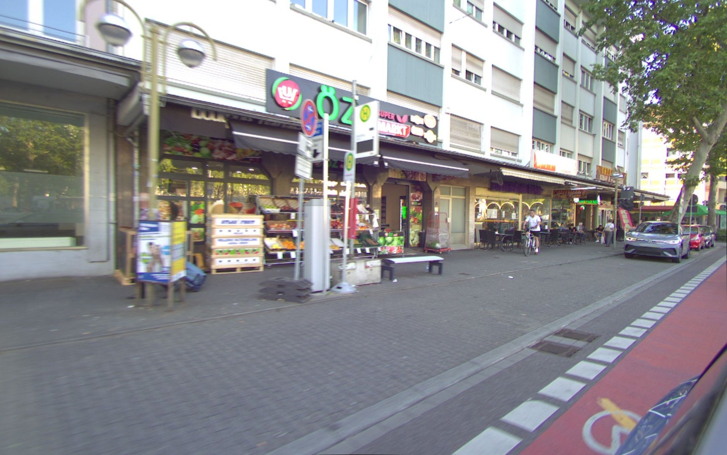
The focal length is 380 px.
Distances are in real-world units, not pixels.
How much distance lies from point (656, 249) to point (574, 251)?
9.43ft

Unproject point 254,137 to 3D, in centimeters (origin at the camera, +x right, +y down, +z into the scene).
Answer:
(-212, -167, 764)

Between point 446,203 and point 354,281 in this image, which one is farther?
point 446,203

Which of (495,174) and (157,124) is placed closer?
(157,124)

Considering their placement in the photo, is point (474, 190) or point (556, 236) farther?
point (556, 236)

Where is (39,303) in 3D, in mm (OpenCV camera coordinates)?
(-4587, 1115, 5396)

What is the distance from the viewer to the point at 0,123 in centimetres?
873

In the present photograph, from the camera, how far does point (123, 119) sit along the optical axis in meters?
7.67

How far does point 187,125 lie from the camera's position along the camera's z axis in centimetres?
695

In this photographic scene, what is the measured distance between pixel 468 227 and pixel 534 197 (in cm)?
904

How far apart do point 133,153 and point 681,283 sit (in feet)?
43.8

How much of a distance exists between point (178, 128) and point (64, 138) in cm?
615

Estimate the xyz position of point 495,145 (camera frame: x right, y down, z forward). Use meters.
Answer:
(6.63, -3.61, 18.21)

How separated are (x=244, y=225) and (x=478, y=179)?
461 inches

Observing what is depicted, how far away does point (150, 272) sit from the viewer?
5.51m

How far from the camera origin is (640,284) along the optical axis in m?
9.12

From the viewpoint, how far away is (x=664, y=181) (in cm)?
5091

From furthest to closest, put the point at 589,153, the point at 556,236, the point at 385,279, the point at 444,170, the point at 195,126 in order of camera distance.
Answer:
the point at 589,153 → the point at 556,236 → the point at 444,170 → the point at 385,279 → the point at 195,126

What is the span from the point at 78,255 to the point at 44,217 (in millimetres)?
911

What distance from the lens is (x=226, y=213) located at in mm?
9311

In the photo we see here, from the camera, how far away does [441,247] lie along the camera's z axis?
1391 centimetres

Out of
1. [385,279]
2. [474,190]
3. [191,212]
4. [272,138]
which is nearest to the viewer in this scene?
[272,138]

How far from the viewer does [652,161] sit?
169 ft
